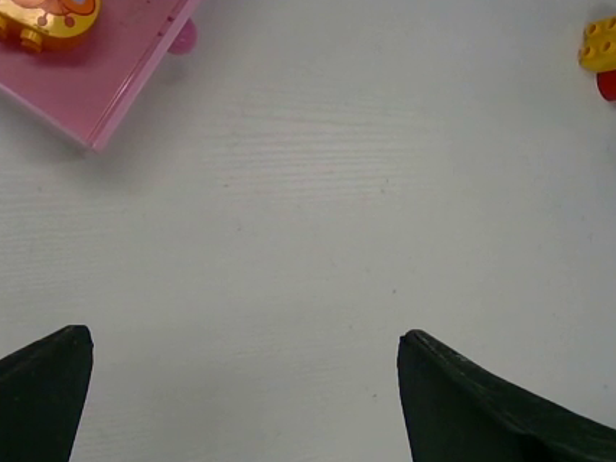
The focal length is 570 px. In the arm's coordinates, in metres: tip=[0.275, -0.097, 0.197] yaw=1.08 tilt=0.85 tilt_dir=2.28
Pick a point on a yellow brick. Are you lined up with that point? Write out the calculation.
Yellow brick: pixel (610, 46)
Spot straight below the gripper: (128, 274)
Error right in the image: about 0.323 m
Error up in the image: about 0.151 m
Image right, in the arm's axes = (cos(yaw), sin(yaw)) = (cos(1.08), sin(1.08)) = (0.471, 0.882)
Image up, in the arm's axes = (-sin(yaw), cos(yaw)) = (-0.882, 0.471)
Move = error right * image right + error up * image up = 0.323 * (0.471, 0.882) + 0.151 * (-0.882, 0.471) = (0.019, 0.356) m
New position = tip + move = (0.275, -0.097) + (0.019, 0.356) = (0.294, 0.259) m
Length of the move = sqrt(0.019^2 + 0.356^2) = 0.357 m
Lined up (within 0.02 m)? 0.357 >= 0.02, so no
